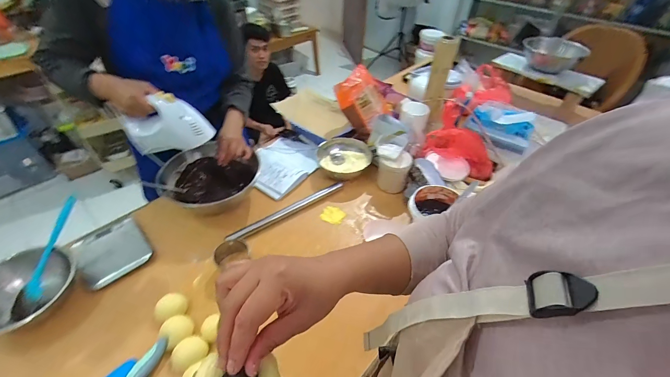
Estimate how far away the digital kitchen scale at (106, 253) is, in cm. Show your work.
Endpoints: (78, 273), (144, 233)
Real size ≈ 18.7 cm
Apparent size = √((144 − 78)² + (273 − 233)²) = 77 px
Focal length ≈ 290 px
Depth = focal length × real size ÷ apparent size = 290 × 18.7 ÷ 77 = 70.4 cm
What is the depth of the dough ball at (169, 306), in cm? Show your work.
Endpoints: (153, 313), (188, 299)
Real size ≈ 7.7 cm
Apparent size = √((188 − 153)² + (313 − 299)²) = 38 px
Depth = focal length × real size ÷ apparent size = 290 × 7.7 ÷ 38 = 58.8 cm
